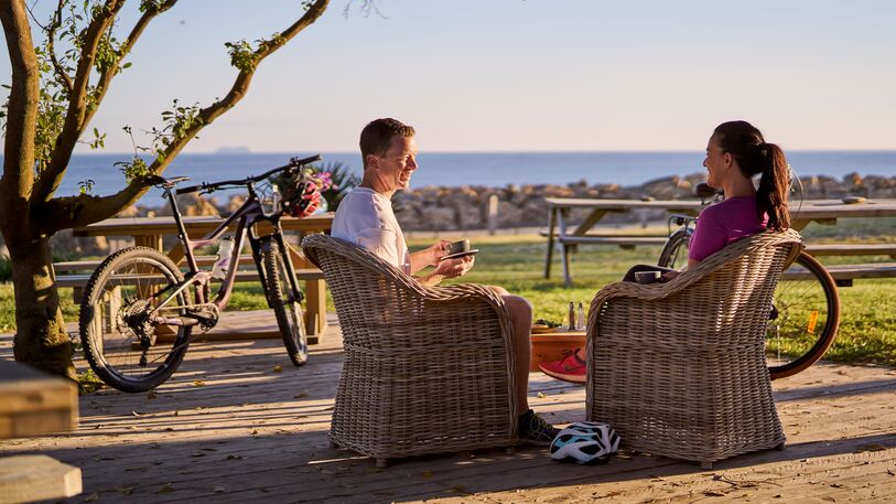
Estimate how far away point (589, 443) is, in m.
4.125
